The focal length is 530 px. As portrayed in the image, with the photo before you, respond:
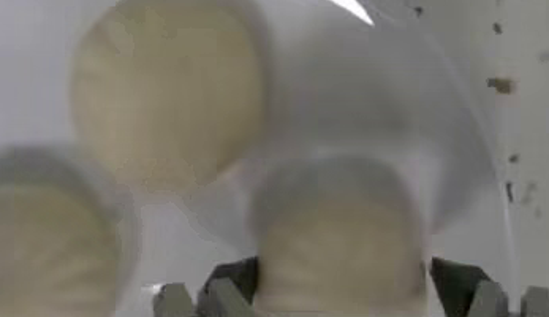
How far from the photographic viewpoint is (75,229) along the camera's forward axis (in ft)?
0.734

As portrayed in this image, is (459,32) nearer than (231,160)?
No

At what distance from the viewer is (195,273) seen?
241mm

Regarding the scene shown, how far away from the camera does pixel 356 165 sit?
0.246 meters

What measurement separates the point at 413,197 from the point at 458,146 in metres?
0.033

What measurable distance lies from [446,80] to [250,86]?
0.094 meters

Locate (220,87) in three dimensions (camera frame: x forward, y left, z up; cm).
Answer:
(22.1, 2.2, 2.9)

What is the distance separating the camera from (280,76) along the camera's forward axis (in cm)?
24.1

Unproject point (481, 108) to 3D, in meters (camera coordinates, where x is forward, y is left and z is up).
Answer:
(0.259, -0.106, 0.025)

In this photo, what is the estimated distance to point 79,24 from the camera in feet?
0.757

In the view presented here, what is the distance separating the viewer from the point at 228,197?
0.792 feet

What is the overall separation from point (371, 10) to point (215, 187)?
10.7cm

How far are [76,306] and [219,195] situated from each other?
2.85 inches

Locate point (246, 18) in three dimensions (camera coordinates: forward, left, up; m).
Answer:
(0.234, 0.012, 0.062)

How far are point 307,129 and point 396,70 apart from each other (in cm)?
5.0

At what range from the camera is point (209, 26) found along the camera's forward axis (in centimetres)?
22.3

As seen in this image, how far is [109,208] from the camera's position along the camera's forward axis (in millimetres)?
236

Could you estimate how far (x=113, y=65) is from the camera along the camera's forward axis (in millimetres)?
215

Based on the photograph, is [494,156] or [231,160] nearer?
[231,160]

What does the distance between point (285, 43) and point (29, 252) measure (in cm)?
13.7
